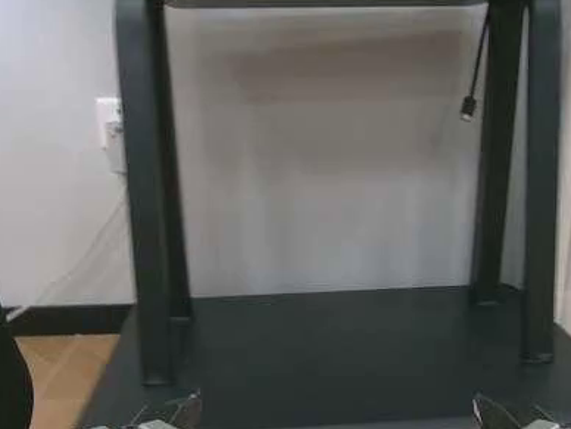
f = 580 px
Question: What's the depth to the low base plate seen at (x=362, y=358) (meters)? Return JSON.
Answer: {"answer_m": 0.806}

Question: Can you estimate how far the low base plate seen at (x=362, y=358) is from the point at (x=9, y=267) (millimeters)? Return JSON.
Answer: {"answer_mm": 692}

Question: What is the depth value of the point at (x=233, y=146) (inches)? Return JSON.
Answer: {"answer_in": 40.4}

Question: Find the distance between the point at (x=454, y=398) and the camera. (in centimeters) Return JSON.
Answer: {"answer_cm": 69.9}

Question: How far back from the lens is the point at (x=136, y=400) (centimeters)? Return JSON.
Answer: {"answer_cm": 72.2}

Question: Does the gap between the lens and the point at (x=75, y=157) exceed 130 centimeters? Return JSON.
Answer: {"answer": false}

